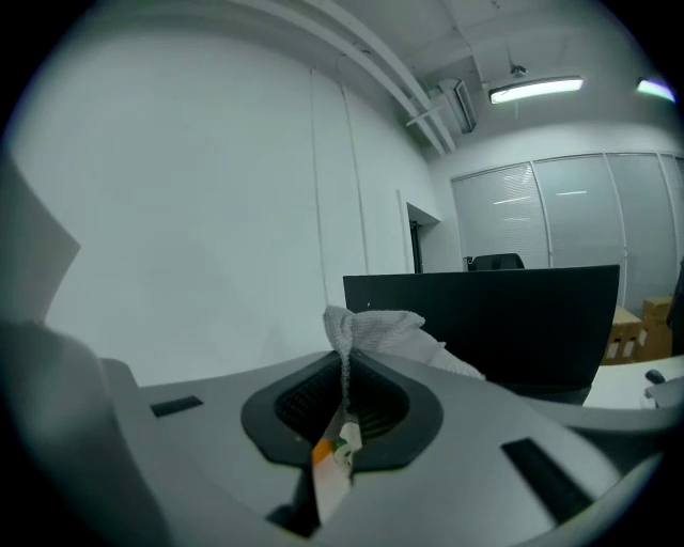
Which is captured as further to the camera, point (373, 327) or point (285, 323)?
point (285, 323)

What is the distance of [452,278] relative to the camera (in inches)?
10.39

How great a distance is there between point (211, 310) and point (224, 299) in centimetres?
6.1

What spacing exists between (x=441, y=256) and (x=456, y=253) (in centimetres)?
22.4

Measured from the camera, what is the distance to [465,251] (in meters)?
1.969

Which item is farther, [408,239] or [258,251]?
[408,239]

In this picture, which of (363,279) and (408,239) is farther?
(408,239)

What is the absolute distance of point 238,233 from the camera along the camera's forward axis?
1.738 ft

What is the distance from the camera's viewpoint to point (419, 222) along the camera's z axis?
2.136 metres

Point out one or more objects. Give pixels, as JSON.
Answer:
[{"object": "cloth", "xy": [384, 330]}, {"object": "black monitor", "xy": [513, 322]}]

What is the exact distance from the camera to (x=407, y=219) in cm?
134.0

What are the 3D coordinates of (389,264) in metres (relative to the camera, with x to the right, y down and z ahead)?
(0.321, -0.062, 1.147)

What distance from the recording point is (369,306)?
41.5 centimetres

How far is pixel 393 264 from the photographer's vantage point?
1188mm

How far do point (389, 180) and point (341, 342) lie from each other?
4.764ft

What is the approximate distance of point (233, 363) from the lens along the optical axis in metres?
0.485

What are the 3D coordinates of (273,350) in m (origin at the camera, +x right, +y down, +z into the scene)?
(-0.292, 0.317, 0.591)

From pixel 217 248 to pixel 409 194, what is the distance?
162.8cm
